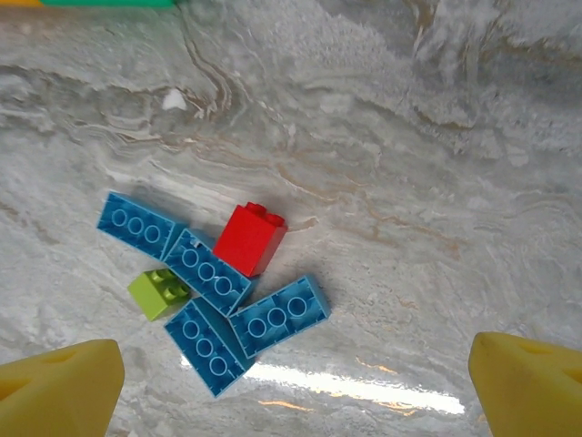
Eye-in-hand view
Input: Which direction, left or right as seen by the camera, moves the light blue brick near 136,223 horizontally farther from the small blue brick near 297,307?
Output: left
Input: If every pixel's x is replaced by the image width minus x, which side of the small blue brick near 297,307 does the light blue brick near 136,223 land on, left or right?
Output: right
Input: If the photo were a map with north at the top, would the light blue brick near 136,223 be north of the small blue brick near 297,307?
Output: yes
